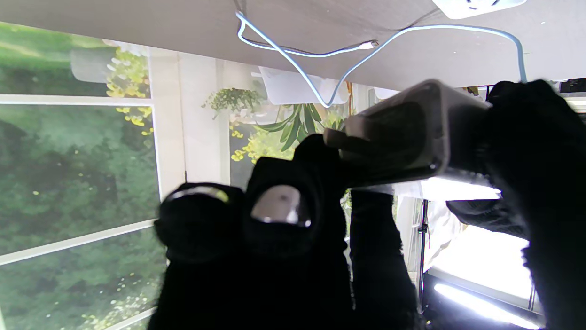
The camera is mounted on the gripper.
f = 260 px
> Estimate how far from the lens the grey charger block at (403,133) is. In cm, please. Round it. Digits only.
7
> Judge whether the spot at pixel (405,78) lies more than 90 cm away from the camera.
No
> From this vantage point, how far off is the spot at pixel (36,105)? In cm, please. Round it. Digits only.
34
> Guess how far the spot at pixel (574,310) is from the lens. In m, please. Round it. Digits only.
0.05
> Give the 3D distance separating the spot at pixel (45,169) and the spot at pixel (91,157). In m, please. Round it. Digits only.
0.06
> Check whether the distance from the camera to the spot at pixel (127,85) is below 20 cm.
No
